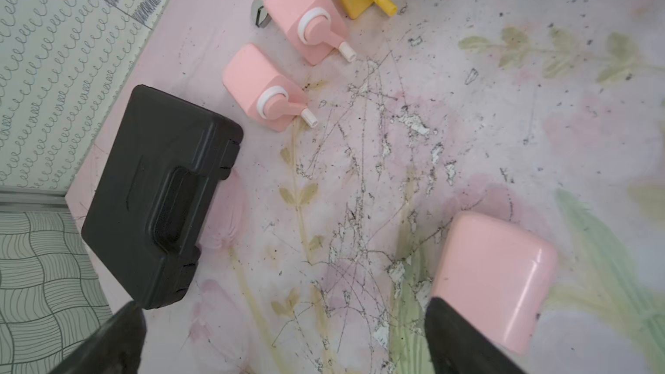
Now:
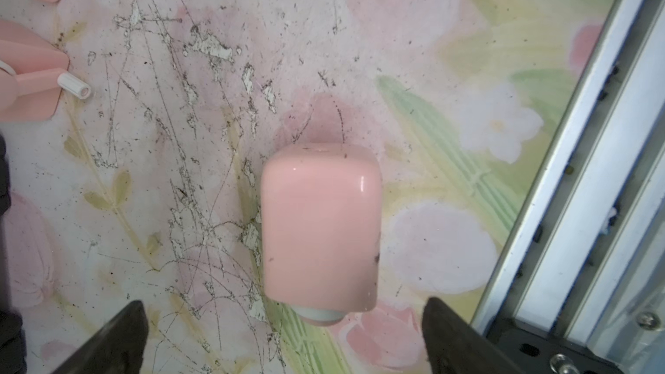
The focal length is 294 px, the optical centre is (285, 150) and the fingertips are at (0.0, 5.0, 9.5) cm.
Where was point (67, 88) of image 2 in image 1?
[306, 118]
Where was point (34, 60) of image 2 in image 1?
[296, 96]
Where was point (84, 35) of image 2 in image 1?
[323, 89]
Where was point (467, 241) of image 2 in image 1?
[625, 373]
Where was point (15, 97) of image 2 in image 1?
[282, 114]
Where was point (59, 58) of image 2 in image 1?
[305, 98]
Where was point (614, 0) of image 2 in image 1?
out of view
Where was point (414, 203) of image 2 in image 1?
[568, 310]
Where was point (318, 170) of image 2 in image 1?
[505, 232]
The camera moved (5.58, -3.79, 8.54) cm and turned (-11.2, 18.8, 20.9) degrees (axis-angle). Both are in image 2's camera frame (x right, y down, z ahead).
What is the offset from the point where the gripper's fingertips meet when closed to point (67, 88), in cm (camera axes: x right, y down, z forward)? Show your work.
Same point in image 1: (306, 118)
Lens distortion: small
With the camera's turn undone = (306, 118) rotated by (11.2, -18.8, -20.9) degrees = (183, 69)
Disparity in x = 183 - 67 = 116 px
Pixels from centre = 183 - 285 = -102 px
Depth = (focal length * move right - pixels from centre * move ahead) / disparity = (294 * 5.58 - (-102) * 8.54) / 116 = (1640.52 - (-871.08)) / 116 = 2511.6 / 116 = 21.7 cm
Right of the camera ~ -16.2 cm
Down from the camera ~ -4.3 cm
From the fingertips = (right, down, depth) - fingertips = (-16.2, -4.3, 21.7) - (0.0, 5.0, 9.5) = (-16.2, -9.3, 12.2) cm
If I closed now, would that point be between the fingertips? no
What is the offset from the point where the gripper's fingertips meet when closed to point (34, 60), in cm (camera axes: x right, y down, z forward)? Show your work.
Same point in image 1: (296, 96)
Lens distortion: small
With the camera's turn undone = (296, 96) rotated by (11.2, -18.8, -20.9) degrees = (162, 48)
Disparity in x = 162 - 34 = 128 px
Pixels from centre = 162 - 285 = -123 px
Depth = (focal length * move right - pixels from centre * move ahead) / disparity = (294 * 5.58 - (-123) * 8.54) / 128 = (1640.52 - (-1050.42)) / 128 = 2690.94 / 128 = 21.0 cm
Right of the camera ~ -18.0 cm
Down from the camera ~ -6.0 cm
From the fingertips = (right, down, depth) - fingertips = (-18.0, -6.0, 21.0) - (0.0, 5.0, 9.5) = (-18.0, -11.0, 11.5) cm
If I closed now, would that point be between the fingertips? no
